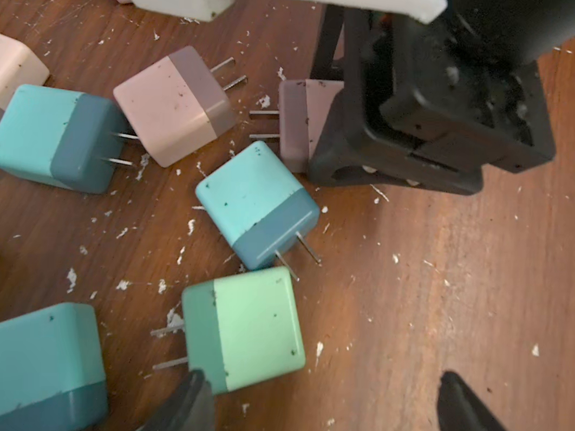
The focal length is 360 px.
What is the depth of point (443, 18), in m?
0.104
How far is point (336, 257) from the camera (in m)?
0.186
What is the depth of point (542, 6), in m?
0.092
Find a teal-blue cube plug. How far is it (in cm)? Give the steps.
Pixel: (56, 141)
Edge pixels: (46, 183), (69, 91)
Apparent size = sqrt((69 - 46)^2 + (183 - 91)^2) = 95 px
True size: about 4.1 cm
Distance from the camera = focal length * true size / apparent size = 360 * 4.1 / 95 = 15.5 cm
